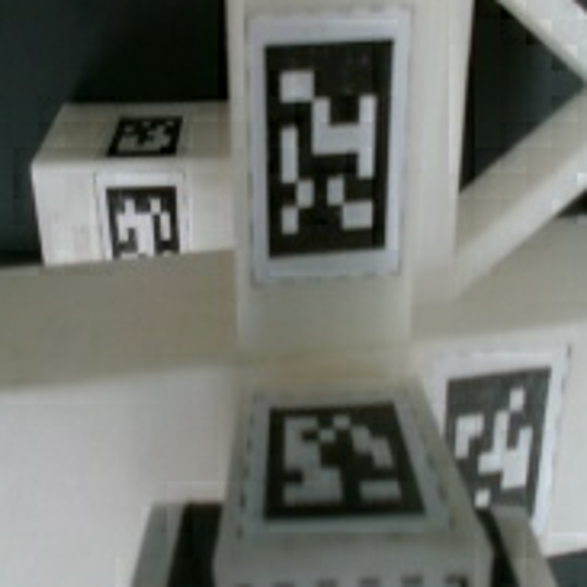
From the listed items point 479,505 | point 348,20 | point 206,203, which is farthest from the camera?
point 206,203

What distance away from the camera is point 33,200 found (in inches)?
6.97

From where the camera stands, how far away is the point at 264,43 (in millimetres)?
75

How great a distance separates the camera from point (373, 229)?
0.276ft

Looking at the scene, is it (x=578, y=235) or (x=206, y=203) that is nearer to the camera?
(x=578, y=235)

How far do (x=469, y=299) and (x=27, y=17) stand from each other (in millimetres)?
145

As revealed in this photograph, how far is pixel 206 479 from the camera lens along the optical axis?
89 millimetres

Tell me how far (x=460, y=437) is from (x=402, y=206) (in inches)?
1.16

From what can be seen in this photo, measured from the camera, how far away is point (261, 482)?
0.215 ft

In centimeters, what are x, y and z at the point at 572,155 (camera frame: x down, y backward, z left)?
(-1.4, -9.2, -5.1)

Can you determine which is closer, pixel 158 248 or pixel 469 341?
pixel 469 341

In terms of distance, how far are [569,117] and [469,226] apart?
0.88 inches

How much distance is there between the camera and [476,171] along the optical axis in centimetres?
18.7

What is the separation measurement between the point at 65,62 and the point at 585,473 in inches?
6.35

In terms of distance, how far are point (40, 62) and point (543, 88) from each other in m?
0.174

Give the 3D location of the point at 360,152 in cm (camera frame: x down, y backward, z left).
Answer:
(-1.3, -8.0, -1.1)

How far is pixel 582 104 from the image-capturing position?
9.6 centimetres

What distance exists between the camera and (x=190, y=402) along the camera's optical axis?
0.284 feet

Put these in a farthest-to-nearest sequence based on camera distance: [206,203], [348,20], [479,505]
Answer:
[206,203] > [479,505] > [348,20]

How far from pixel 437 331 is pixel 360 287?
1.6 centimetres

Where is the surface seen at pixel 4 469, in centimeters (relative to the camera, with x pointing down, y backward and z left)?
(1.7, -8.6, 4.8)

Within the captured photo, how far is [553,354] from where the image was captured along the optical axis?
93mm

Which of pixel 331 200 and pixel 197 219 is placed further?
pixel 197 219
